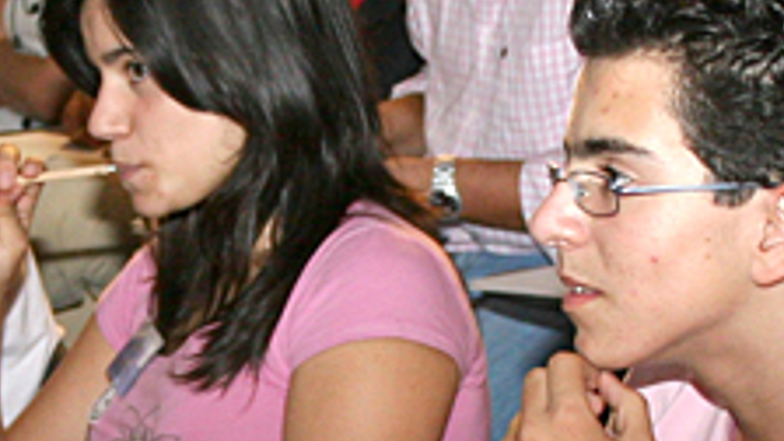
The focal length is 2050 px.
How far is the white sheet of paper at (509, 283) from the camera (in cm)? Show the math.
Edge pixels: (466, 285), (563, 289)
Real size ≈ 11.1 cm
Apparent size = √((563 - 466)² + (289 - 285)²) = 97 px
Distance = focal length · real size / apparent size = 2050 · 11.1 / 97 = 234.6 cm
